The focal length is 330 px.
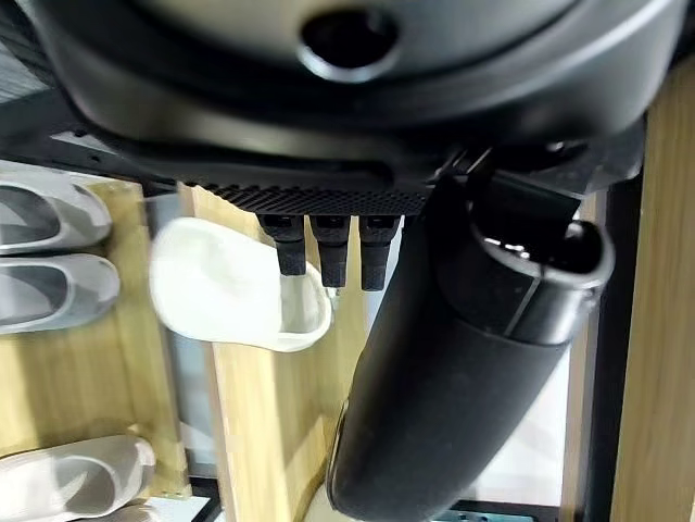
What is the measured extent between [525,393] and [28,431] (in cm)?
62.6

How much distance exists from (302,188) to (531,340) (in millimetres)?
55

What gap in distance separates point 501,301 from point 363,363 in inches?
1.58

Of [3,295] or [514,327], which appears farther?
[3,295]

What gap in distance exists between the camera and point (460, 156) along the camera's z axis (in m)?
0.059

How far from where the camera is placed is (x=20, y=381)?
0.425 meters

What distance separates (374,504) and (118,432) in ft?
2.110

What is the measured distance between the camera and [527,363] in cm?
6.4

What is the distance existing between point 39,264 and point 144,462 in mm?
347

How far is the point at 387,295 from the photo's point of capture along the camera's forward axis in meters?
0.076

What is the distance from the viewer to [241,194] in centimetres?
7.6

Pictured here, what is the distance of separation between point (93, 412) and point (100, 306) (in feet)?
0.548

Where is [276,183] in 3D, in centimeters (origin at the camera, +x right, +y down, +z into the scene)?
(-1.8, -1.8, 6.6)

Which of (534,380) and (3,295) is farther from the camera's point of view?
(3,295)

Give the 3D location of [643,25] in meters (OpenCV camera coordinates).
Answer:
(0.035, -0.031, 0.040)

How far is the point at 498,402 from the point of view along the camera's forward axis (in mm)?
69

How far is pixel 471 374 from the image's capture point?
2.59 inches

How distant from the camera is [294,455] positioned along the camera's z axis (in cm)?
42.3

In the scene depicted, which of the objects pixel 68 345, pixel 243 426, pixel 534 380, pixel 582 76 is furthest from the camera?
pixel 68 345

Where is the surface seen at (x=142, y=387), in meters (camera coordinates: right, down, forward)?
(-0.387, 0.198, 0.579)

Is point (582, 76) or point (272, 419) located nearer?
point (582, 76)

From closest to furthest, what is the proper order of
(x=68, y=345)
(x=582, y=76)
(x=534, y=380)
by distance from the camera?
(x=582, y=76) < (x=534, y=380) < (x=68, y=345)

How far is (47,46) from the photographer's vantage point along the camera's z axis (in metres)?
0.046
